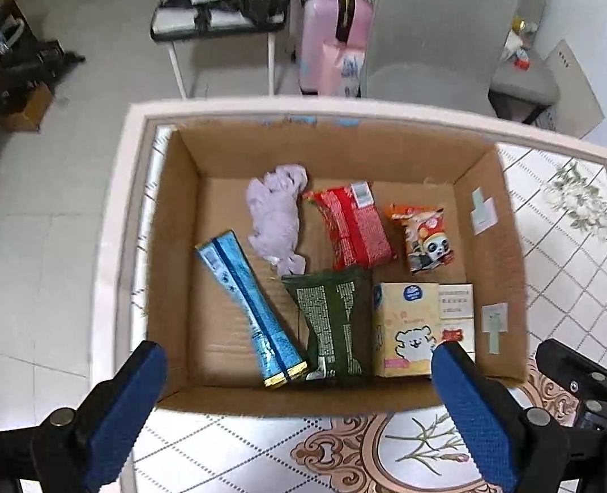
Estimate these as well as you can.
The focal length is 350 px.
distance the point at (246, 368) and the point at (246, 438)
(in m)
Roughly 0.080 meters.

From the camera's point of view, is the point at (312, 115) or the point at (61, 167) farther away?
The point at (61, 167).

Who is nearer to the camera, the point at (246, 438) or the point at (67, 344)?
The point at (246, 438).

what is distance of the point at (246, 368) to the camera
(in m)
Roughly 0.338 meters.

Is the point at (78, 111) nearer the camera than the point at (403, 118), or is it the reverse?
The point at (403, 118).

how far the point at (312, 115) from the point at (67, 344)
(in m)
Roughly 1.125 meters.

